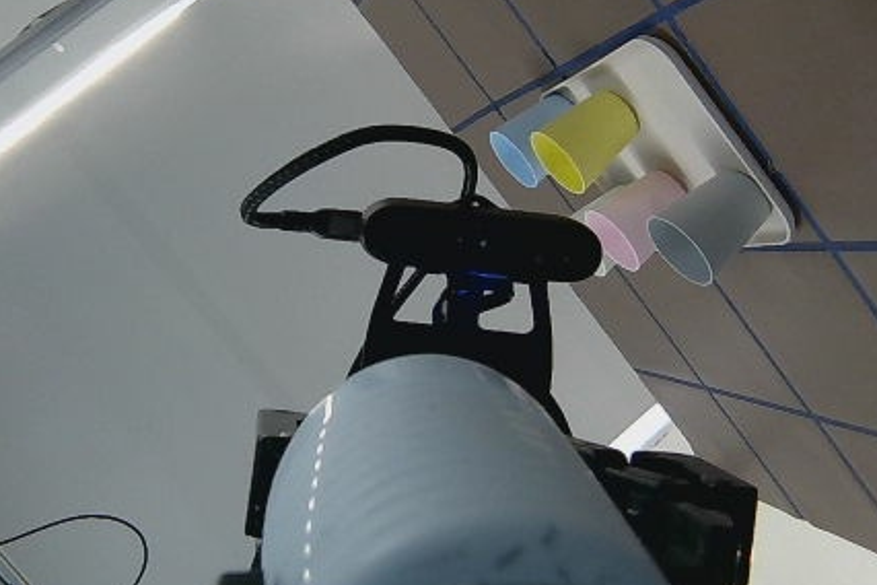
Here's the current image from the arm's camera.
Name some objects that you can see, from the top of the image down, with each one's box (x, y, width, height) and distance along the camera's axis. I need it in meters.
1. white tray: [550, 37, 245, 210], 0.868 m
2. yellow cup: [531, 91, 109, 103], 0.900 m
3. gray cup: [648, 171, 124, 115], 0.803 m

